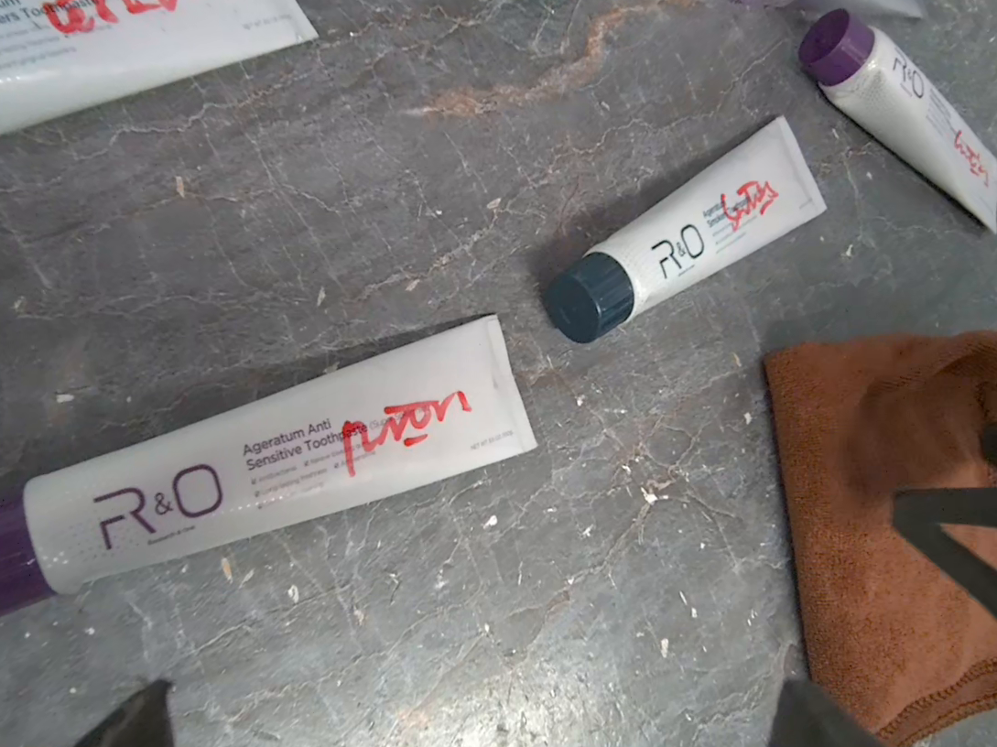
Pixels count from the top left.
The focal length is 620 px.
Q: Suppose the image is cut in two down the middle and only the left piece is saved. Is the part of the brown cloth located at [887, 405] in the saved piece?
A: no
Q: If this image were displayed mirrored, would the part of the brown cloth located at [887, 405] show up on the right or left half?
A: left
